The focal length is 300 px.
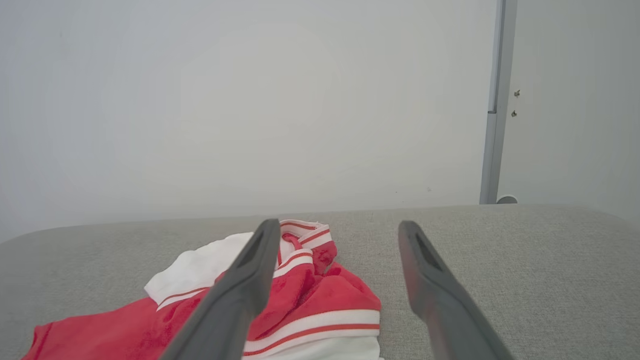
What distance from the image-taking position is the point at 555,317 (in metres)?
0.238

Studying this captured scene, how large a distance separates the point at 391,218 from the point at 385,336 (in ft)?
0.633

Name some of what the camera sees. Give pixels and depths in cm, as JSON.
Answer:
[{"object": "garment", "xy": [288, 323], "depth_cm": 21.8}]

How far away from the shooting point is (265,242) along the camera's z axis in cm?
9.7

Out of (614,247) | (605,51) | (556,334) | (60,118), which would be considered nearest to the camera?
(556,334)

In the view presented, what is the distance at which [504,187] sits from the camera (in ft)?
1.940

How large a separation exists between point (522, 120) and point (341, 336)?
1.779ft

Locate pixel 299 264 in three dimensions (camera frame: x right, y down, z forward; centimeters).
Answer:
(-1.7, 7.1, 25.1)

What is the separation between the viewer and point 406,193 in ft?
1.947

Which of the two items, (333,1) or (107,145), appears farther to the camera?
(107,145)

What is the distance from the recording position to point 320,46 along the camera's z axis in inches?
20.24

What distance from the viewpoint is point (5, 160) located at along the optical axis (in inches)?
26.69

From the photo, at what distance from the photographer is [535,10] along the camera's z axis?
0.469 meters

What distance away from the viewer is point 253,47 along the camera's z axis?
0.527m

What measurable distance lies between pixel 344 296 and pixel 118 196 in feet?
2.130

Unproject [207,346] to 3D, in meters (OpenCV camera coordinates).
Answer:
(-0.026, 0.039, 0.070)

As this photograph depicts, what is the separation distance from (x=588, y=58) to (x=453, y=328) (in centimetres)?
66.1

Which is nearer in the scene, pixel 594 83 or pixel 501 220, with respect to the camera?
pixel 501 220
